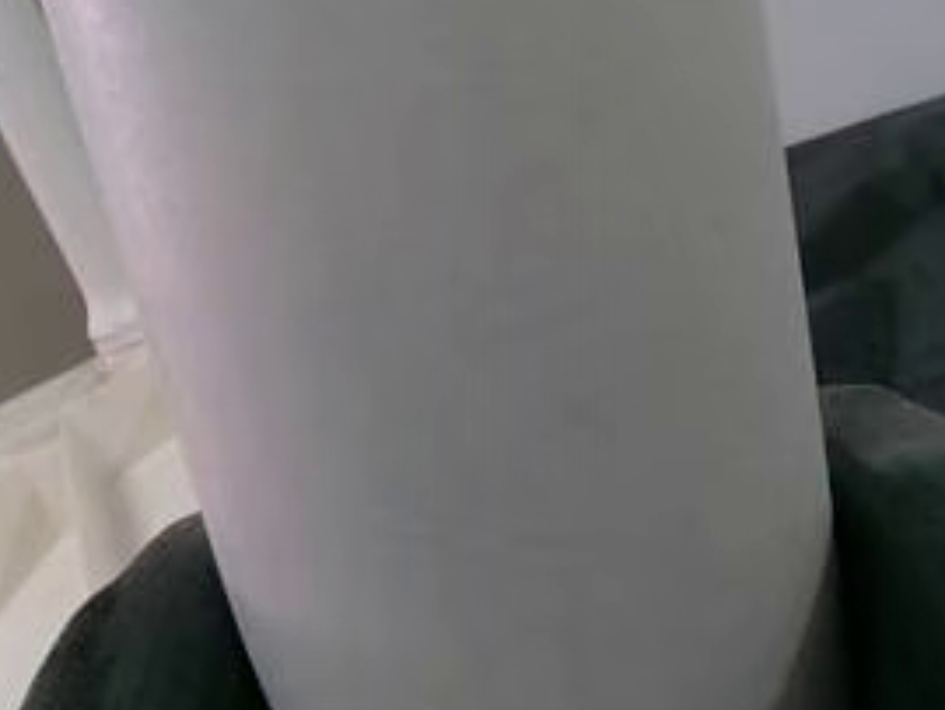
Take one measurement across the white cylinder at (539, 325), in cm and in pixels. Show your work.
True span ≈ 3.2 cm
Edge pixels: (186, 437), (793, 245)
Span in pixels = √((793 − 186)² + (437 − 245)²) = 637 px
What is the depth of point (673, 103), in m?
0.065
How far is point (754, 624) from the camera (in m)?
0.072
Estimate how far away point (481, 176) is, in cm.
6.3
